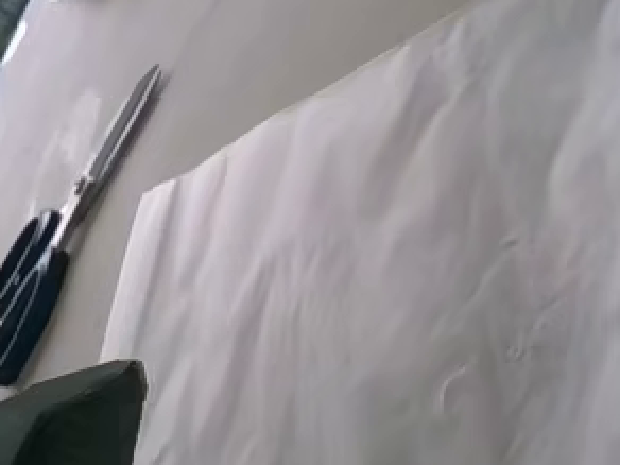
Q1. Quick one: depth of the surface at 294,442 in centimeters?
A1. 18.0 cm

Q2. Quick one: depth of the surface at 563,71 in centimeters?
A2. 15.3 cm

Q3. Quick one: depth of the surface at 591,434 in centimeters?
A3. 11.5 cm

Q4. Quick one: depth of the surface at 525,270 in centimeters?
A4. 14.1 cm

